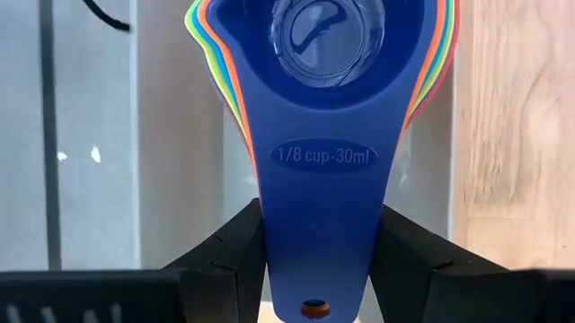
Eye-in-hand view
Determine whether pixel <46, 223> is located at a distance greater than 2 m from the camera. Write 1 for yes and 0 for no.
0

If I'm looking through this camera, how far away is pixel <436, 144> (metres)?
Close to 0.175 m.

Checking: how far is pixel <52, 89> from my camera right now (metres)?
1.263 m, roughly.

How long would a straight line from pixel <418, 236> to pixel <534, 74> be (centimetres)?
I get 15.6 cm.

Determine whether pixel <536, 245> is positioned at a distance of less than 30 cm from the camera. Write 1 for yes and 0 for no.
1

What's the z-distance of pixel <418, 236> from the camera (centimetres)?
Roughly 7.3 cm.

